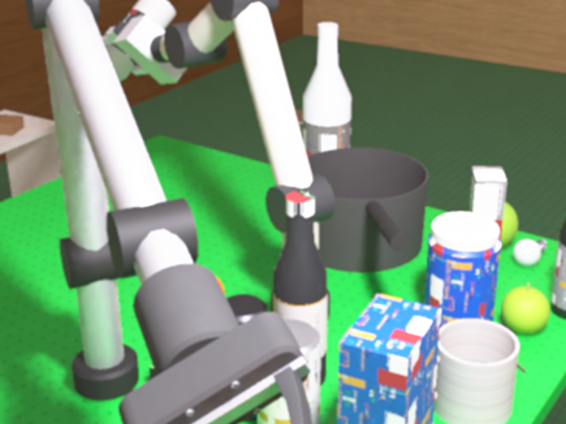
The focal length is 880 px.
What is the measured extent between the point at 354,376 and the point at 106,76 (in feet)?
1.166

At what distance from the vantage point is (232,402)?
1.908 ft

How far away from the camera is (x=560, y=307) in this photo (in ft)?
3.717

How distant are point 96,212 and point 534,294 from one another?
541 mm

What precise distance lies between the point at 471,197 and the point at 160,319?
65.1 cm

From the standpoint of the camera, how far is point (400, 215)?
1227 millimetres

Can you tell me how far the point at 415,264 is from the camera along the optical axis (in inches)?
50.12

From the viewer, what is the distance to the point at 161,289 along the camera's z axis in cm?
63.3

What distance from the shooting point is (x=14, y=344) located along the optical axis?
1.110 metres

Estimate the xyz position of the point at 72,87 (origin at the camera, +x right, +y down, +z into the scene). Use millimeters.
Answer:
(-188, -111, 792)

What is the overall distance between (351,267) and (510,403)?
0.359 meters

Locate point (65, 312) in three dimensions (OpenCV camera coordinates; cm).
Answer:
(-28.3, 13.1, 117.3)

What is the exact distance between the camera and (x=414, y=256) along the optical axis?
1287mm

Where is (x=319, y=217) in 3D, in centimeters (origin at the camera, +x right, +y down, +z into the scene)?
(4.5, 0.7, 107.6)

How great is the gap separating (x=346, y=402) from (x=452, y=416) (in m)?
0.168

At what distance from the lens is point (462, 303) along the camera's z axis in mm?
1067

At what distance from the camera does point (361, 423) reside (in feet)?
2.759
